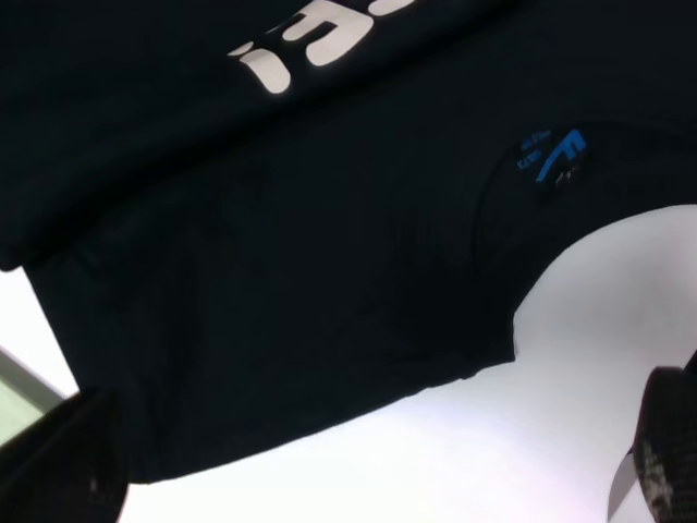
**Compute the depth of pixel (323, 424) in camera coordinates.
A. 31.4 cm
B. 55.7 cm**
A

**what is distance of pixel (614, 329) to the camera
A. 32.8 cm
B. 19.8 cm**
A

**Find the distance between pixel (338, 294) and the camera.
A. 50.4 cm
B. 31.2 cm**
B

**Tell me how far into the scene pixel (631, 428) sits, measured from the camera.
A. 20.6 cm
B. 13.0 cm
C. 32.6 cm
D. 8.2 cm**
C

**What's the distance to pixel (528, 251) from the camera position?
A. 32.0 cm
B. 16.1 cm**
A

